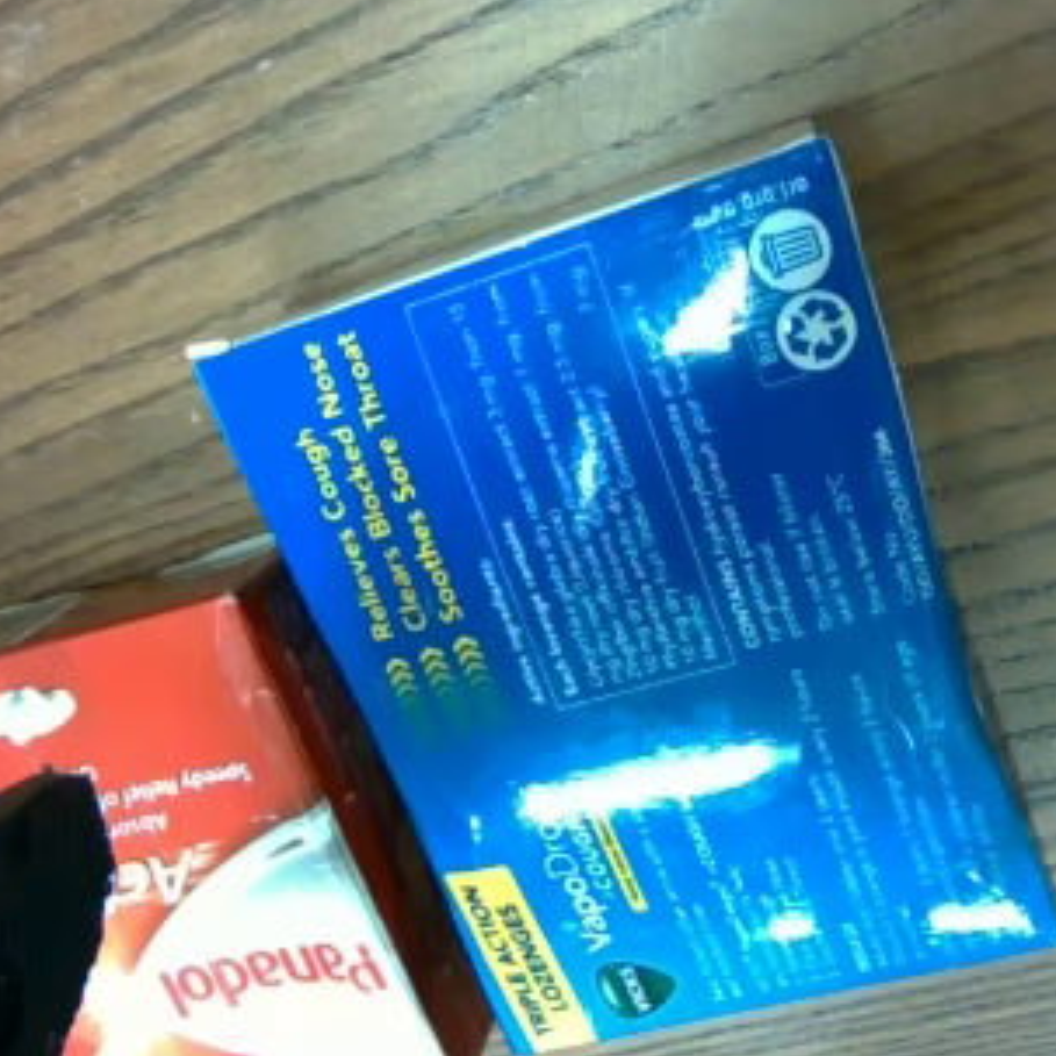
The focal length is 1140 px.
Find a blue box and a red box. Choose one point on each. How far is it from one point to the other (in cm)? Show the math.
Blue box: pixel (639, 590), depth ≈ 13.6 cm
Red box: pixel (169, 848), depth ≈ 15.9 cm
Difference across the image ≈ 7.8 cm
Depth difference = 15.9 − 13.6 = 2.3 cm
Straight-line distance = √(difference across the image² + depth difference²) = √(7.8² + 2.3²) = 8.1 cm
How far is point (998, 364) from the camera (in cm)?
15.4
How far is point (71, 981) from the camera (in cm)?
9.2
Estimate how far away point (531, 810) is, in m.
0.149
